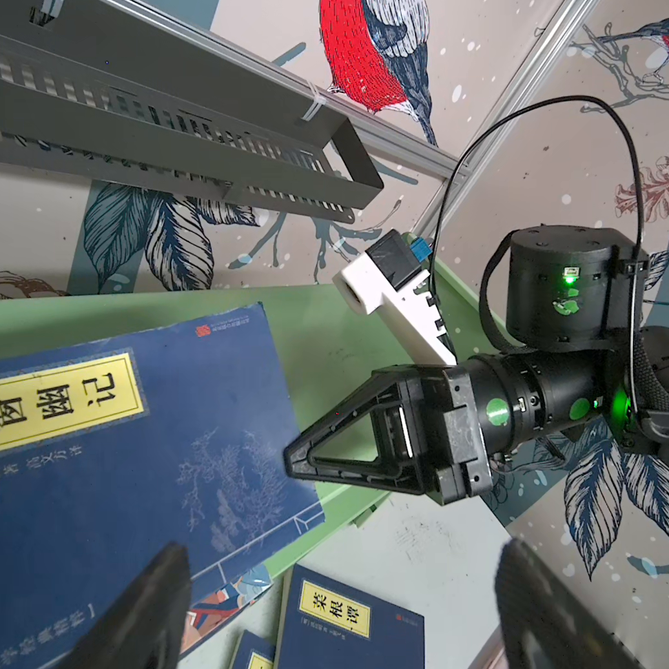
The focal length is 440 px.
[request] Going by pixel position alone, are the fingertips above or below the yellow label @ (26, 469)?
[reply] Below.
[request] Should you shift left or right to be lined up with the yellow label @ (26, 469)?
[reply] Left.
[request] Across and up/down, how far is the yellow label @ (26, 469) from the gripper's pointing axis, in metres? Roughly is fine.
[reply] Left: 0.13 m, down: 0.05 m.
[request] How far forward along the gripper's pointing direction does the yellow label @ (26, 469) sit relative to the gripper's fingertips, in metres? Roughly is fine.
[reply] ~0.08 m.
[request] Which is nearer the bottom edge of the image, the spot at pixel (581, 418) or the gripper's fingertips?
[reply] The gripper's fingertips.
